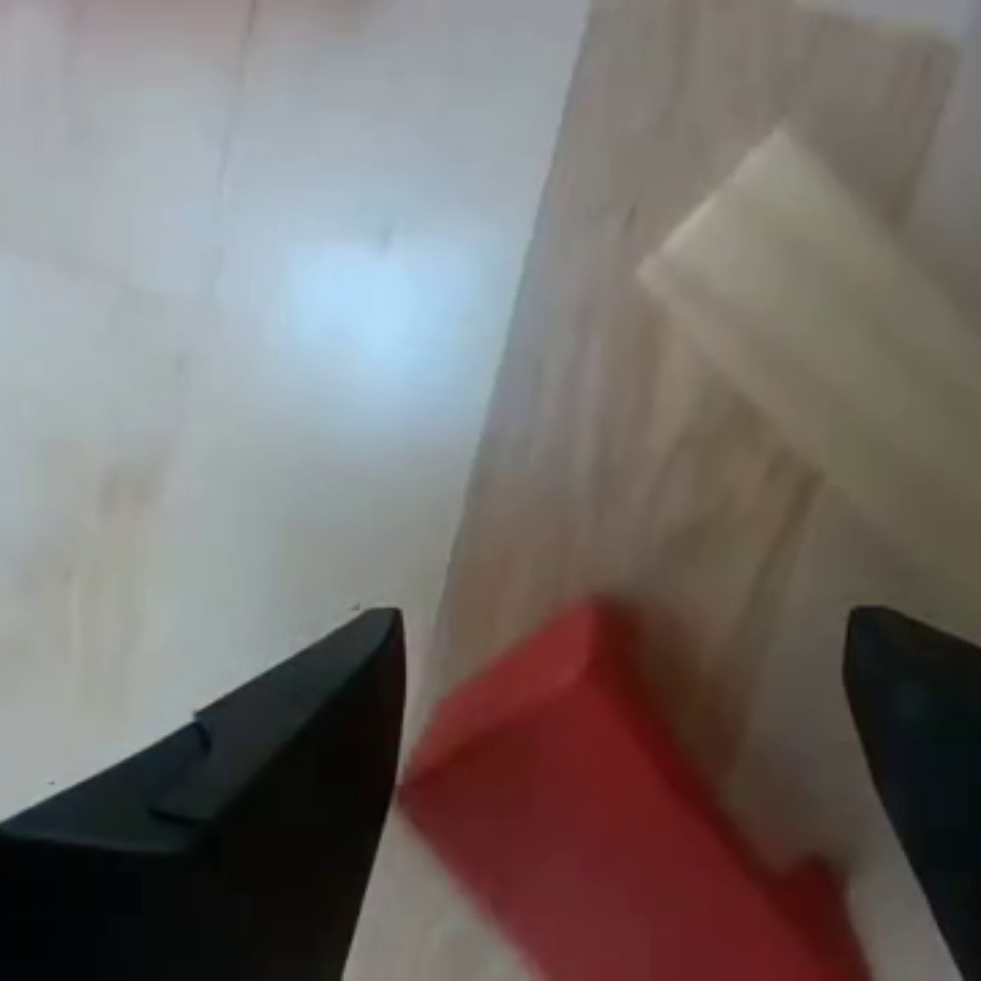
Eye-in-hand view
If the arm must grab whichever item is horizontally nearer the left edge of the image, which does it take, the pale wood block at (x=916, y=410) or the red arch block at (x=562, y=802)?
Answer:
The red arch block
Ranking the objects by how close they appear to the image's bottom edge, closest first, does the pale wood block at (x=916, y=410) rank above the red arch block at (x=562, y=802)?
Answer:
No
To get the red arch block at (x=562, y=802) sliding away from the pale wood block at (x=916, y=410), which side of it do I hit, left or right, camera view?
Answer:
Right
